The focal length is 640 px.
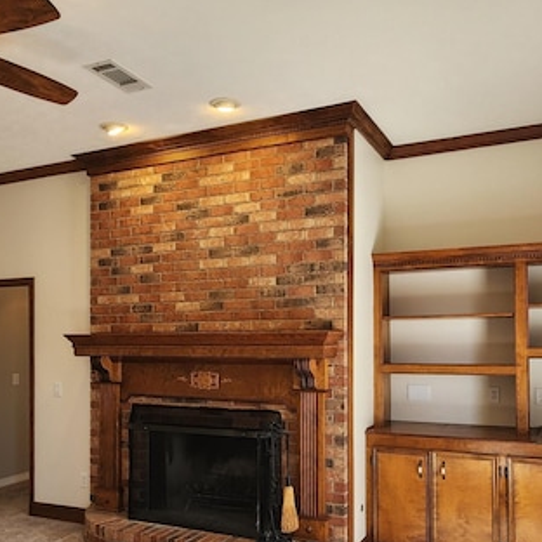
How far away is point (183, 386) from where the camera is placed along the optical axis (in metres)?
4.32

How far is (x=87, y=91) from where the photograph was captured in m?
3.71

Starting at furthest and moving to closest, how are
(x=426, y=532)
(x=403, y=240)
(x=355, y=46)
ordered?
(x=403, y=240)
(x=426, y=532)
(x=355, y=46)

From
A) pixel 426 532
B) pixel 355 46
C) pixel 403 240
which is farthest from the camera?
pixel 403 240

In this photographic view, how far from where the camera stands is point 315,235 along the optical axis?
4.09 m

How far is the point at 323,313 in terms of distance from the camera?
157 inches

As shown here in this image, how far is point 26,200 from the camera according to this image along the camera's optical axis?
17.7 ft

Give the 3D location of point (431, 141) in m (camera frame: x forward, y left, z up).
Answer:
(4.66, -1.14, 0.90)

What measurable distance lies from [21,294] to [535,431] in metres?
4.87

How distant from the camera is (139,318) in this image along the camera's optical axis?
4.67 m

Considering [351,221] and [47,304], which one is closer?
[351,221]

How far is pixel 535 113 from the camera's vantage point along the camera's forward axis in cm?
416

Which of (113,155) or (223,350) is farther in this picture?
(113,155)

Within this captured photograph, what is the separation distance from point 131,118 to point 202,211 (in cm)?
77

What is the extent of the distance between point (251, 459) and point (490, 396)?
1698 millimetres

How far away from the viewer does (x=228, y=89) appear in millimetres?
3690

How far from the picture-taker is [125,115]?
4.09m

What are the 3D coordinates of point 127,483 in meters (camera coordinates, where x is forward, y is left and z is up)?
(4.45, 1.03, -1.54)

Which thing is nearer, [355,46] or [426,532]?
[355,46]

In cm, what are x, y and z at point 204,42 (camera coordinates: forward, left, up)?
(312, 32, 107)

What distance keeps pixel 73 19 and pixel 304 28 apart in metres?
1.03

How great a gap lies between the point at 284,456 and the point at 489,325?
1678 millimetres

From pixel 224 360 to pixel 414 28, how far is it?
2.24 metres
